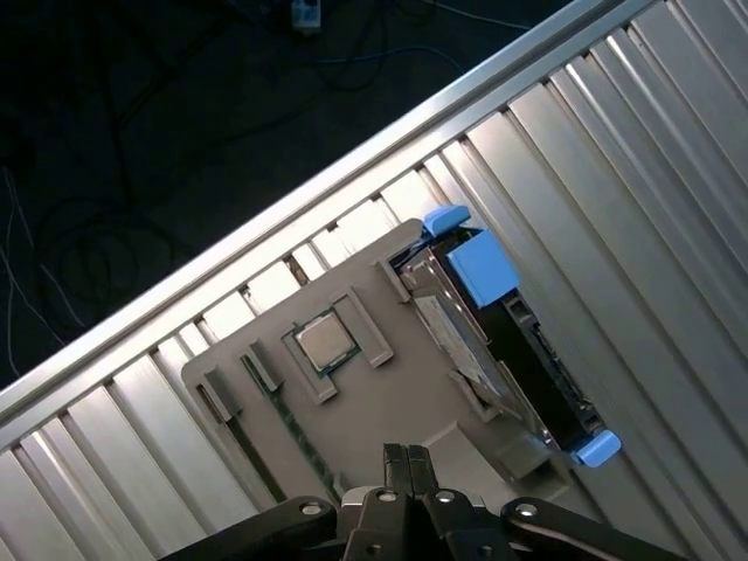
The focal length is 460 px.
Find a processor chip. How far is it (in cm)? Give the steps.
Location: (323, 339)
Edges: (312, 321), (339, 362)
Apparent span = sqrt((339 - 312)^2 + (362 - 321)^2) = 49 px
Real span: about 3.4 cm
Depth = focal length * real span / apparent span = 460 * 3.4 / 49 = 31.9 cm
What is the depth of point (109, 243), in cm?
113.3
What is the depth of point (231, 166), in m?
1.143
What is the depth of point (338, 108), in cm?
116.3
